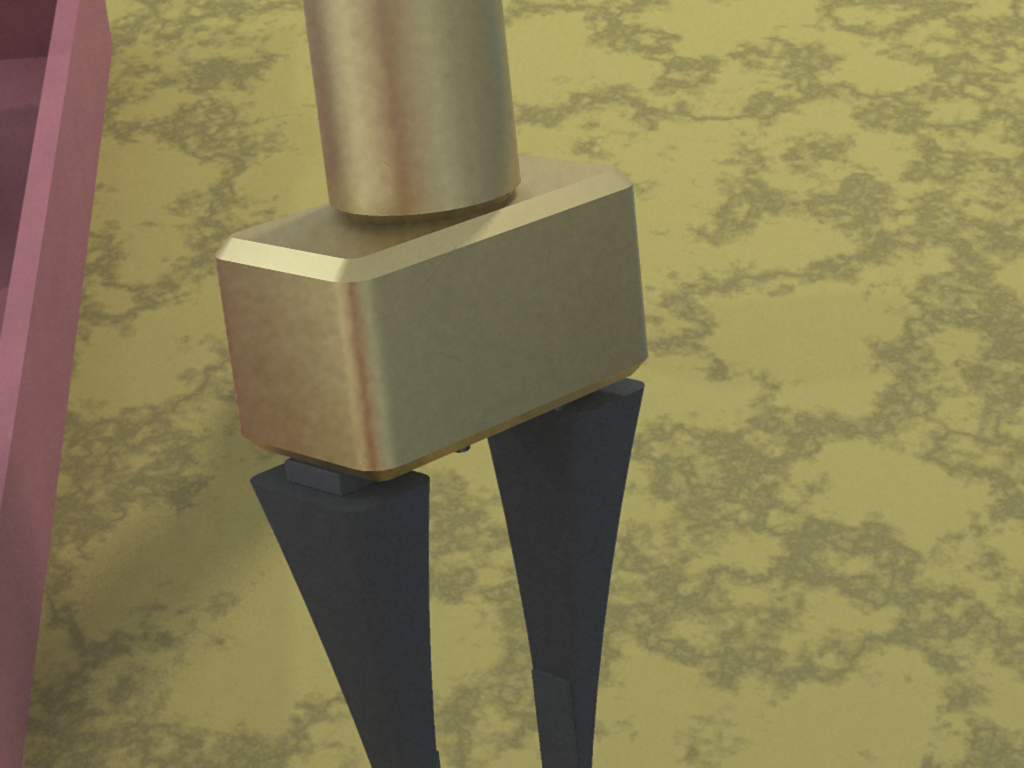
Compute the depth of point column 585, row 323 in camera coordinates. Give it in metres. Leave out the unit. 0.608
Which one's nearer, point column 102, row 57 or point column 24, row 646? point column 24, row 646
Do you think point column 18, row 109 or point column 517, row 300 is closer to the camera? point column 517, row 300
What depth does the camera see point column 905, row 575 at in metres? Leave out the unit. 0.903
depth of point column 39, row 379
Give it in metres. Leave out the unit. 0.939
